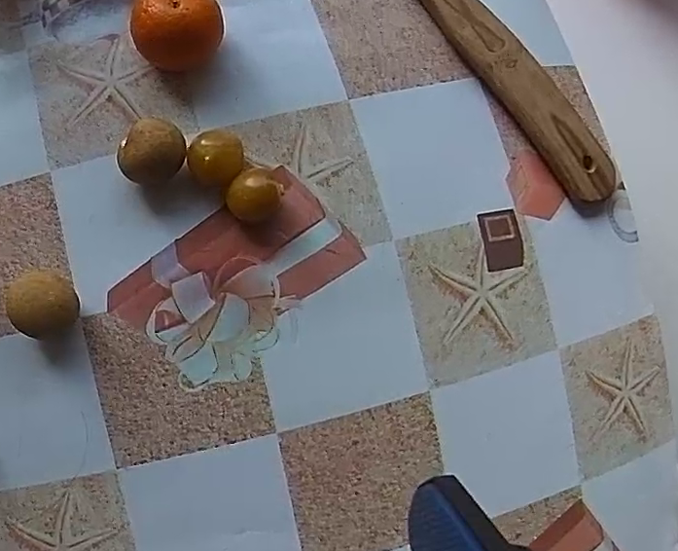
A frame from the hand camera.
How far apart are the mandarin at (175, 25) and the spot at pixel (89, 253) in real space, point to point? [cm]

9.9cm

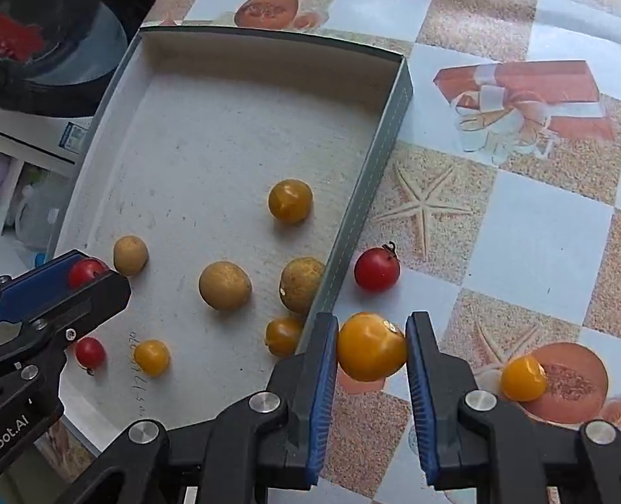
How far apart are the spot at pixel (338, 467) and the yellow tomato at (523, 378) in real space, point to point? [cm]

11.0cm

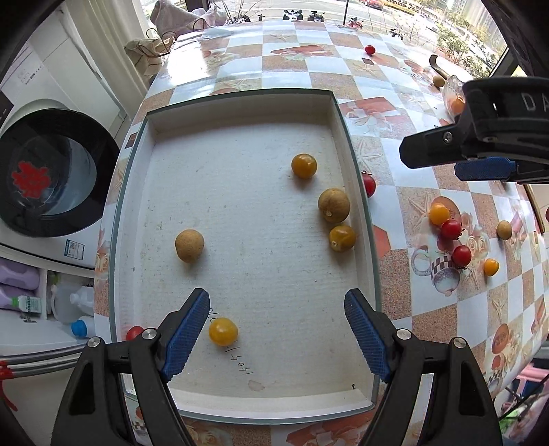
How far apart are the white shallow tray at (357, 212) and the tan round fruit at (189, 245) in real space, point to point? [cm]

13.2cm

